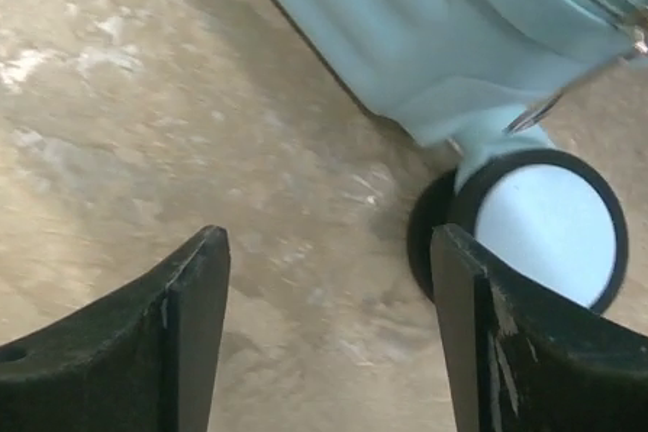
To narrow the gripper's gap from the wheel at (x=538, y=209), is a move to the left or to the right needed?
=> right
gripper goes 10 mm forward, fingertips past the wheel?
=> no
